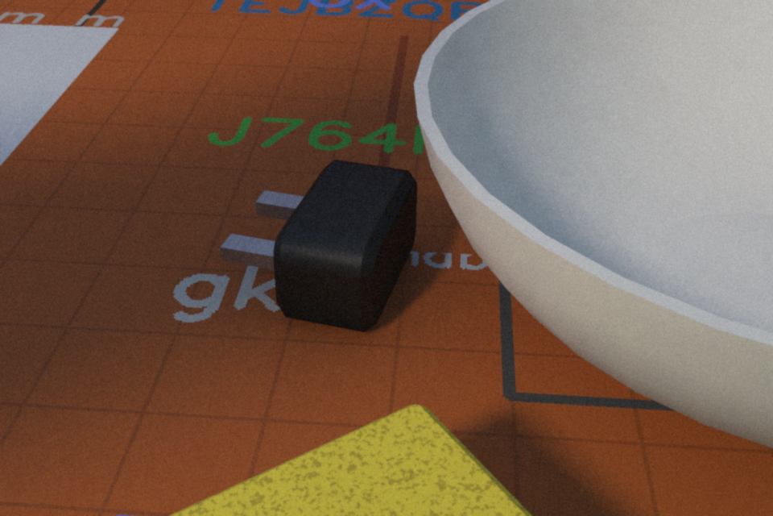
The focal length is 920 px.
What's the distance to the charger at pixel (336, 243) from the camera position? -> Roughly 20.8 cm.
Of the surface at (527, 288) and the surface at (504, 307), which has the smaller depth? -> The surface at (527, 288).
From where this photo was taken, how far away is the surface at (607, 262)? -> Roughly 23.8 cm.
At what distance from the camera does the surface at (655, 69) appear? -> Roughly 27.6 cm.
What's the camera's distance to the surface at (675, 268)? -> Roughly 23.7 cm.
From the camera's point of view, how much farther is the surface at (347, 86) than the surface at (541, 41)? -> Roughly 7.7 cm.
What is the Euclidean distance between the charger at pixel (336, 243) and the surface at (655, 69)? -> Roughly 12.6 cm.
